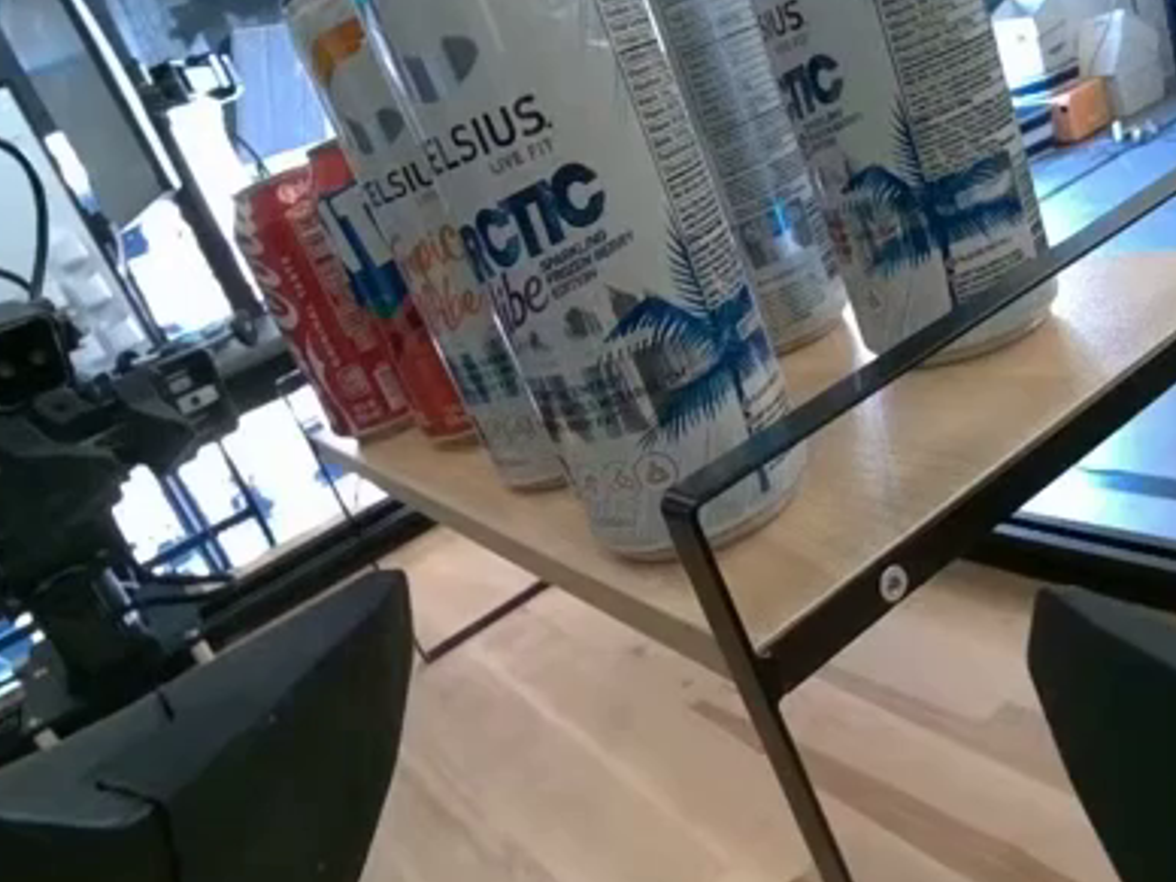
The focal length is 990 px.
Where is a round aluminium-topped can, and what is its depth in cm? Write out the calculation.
Location: (871, 10)
Edges: (800, 130), (1001, 71)
Apparent span = sqrt((1001 - 800)^2 + (130 - 71)^2) = 209 px
Actual span ≈ 6.0 cm
Distance = focal length * actual span / apparent span = 990 * 6.0 / 209 = 28.4 cm
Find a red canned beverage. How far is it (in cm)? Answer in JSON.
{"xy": [340, 350], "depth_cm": 46.1}
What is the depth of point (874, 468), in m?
0.254
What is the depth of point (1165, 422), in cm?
224.3
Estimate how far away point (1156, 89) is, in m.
5.031
